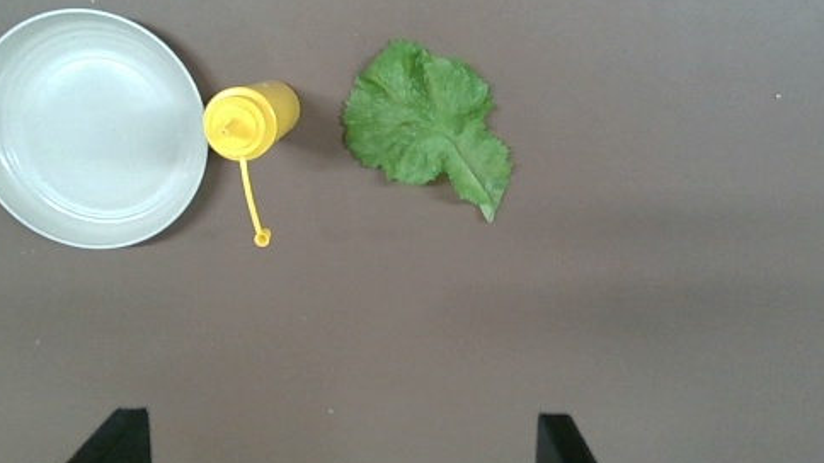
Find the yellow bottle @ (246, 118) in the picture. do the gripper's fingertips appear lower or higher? Lower
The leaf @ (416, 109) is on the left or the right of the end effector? Right
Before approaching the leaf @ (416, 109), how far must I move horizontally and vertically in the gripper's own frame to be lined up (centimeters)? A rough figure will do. Right 3cm and up 8cm
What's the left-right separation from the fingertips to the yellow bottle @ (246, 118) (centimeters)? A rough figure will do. Left 8cm
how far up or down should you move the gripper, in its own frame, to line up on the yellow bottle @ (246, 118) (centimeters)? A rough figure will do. Up 7cm
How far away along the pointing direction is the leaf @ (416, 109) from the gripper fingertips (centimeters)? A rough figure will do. ~40cm
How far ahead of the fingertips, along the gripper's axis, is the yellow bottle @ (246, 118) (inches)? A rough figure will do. ~10in
